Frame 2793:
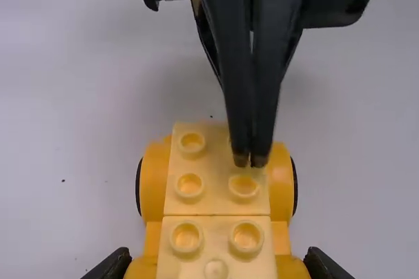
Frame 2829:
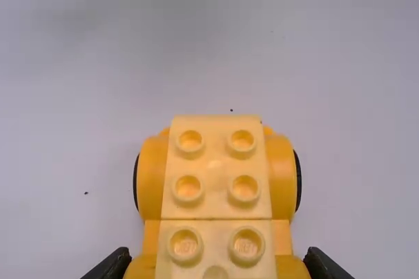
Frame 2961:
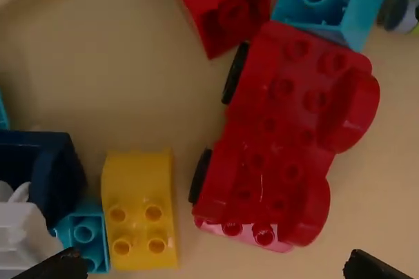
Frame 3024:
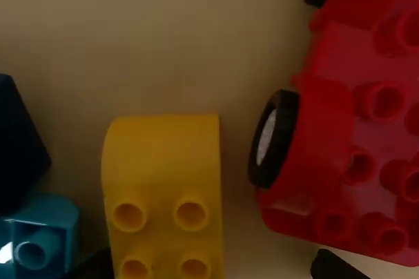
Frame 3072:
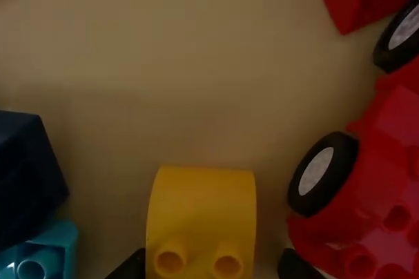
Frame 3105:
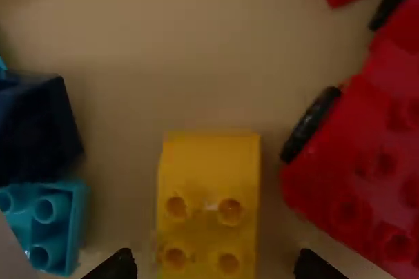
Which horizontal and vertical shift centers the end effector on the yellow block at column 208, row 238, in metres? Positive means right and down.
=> (-0.002, -0.016)
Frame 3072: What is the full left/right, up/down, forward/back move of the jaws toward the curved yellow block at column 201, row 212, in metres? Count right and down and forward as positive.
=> (-0.004, -0.027, -0.007)
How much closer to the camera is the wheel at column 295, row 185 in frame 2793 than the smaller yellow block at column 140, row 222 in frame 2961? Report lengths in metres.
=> 0.026
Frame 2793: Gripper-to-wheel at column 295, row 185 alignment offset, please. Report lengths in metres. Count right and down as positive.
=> (+0.029, -0.023)
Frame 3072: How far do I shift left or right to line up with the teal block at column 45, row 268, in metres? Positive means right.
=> -0.051
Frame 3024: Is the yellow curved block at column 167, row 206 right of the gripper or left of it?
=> left
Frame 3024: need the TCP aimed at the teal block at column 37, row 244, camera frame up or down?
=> up
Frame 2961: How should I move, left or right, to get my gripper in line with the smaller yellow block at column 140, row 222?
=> left
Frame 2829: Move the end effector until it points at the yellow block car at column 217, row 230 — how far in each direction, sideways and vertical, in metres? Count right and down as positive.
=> (+0.001, -0.024)
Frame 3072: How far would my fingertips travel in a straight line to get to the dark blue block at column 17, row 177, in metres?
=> 0.066
